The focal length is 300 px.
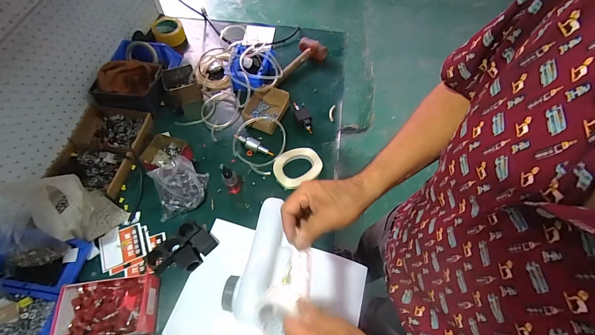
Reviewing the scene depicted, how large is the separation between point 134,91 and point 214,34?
38.2 cm

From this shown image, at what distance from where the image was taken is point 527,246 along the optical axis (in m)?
0.212

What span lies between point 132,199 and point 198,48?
60.5 cm

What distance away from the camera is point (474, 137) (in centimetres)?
27.7

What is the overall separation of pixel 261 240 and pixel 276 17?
214.8 centimetres

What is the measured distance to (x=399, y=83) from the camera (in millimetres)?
2170

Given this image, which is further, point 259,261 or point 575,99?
point 259,261

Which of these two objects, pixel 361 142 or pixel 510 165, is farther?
pixel 361 142

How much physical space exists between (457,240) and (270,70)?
86.9cm

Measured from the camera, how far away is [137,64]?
0.858 m

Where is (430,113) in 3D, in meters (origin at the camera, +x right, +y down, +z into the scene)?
(0.193, -0.078, 0.428)

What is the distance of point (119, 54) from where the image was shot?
0.935 m

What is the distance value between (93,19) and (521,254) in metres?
1.070

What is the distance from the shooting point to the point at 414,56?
236.0 centimetres

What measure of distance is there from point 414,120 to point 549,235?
26.4 cm

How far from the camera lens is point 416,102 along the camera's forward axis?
80.48 inches

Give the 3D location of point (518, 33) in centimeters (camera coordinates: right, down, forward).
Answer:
(20.2, -12.3, 27.0)

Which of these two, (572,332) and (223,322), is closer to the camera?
(572,332)

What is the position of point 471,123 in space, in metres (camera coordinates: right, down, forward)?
(0.170, -0.043, 0.289)

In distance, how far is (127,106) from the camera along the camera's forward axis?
0.913 meters

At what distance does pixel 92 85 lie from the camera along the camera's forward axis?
85.1 centimetres

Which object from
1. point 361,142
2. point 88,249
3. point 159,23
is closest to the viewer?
point 88,249

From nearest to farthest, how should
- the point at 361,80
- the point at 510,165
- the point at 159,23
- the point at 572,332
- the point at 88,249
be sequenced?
the point at 572,332, the point at 510,165, the point at 88,249, the point at 159,23, the point at 361,80
